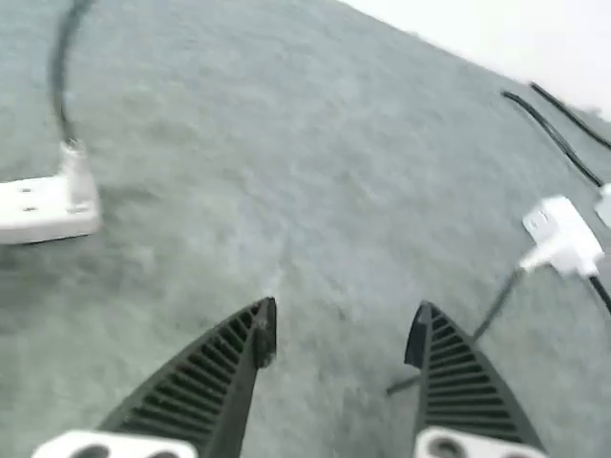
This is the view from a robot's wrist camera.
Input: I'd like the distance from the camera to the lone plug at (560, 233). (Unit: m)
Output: 0.296
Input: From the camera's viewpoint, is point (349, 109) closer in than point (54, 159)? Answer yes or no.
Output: no
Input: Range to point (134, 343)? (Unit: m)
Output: 0.217
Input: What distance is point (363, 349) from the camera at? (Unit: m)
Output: 0.243
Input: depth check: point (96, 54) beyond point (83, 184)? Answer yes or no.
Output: yes
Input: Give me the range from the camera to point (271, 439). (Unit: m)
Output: 0.212
